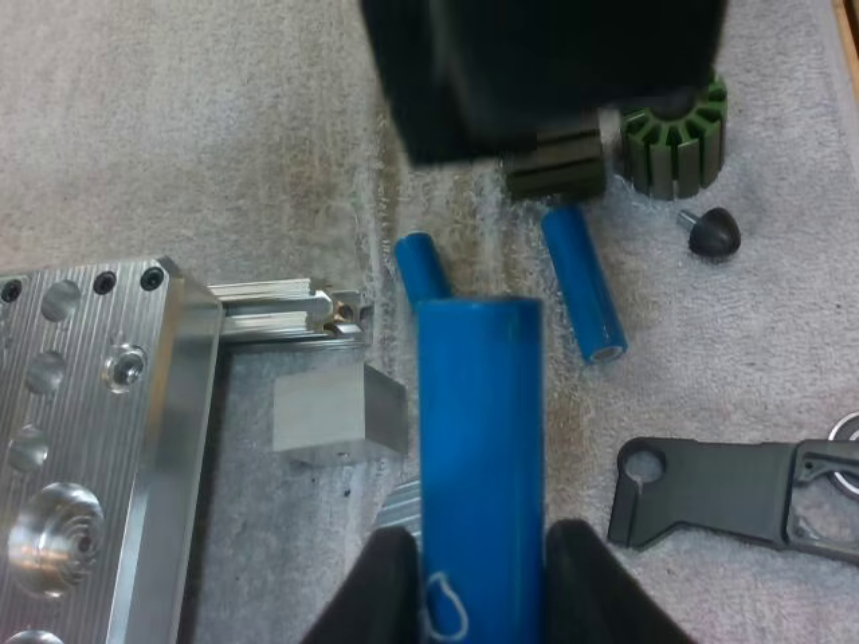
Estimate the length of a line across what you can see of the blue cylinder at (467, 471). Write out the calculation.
Actual size ~ 1.4 cm
Opposite edges: (420, 472), (542, 470)
Size in pixels = sqrt((542 - 420)**2 + (472 - 470)**2) = 122 px
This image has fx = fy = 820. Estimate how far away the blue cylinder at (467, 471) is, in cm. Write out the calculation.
Depth = focal length * actual size / size in pixels = 820 * 1.4 / 122 = 9.4 cm
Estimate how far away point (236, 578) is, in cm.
33.5
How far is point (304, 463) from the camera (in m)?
0.345
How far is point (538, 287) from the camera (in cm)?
34.3
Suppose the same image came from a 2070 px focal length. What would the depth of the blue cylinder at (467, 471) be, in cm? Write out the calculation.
Depth = focal length * actual size / size in pixels = 2070 * 1.4 / 122 = 23.8 cm
